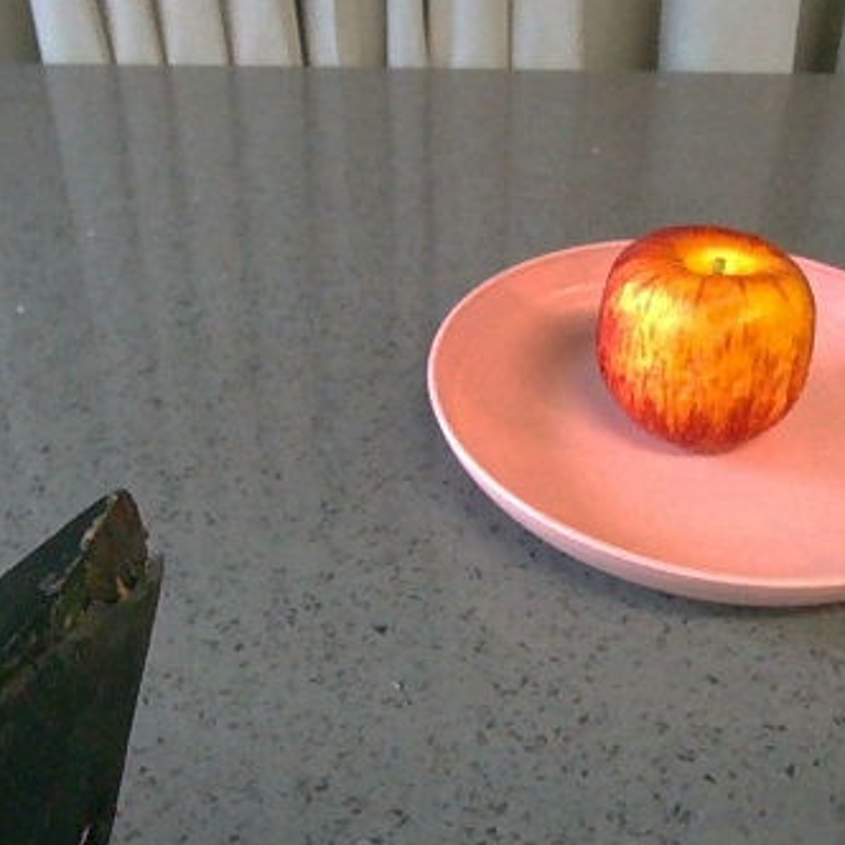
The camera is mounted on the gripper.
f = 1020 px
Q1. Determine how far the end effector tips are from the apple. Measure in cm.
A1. 22.0 centimeters

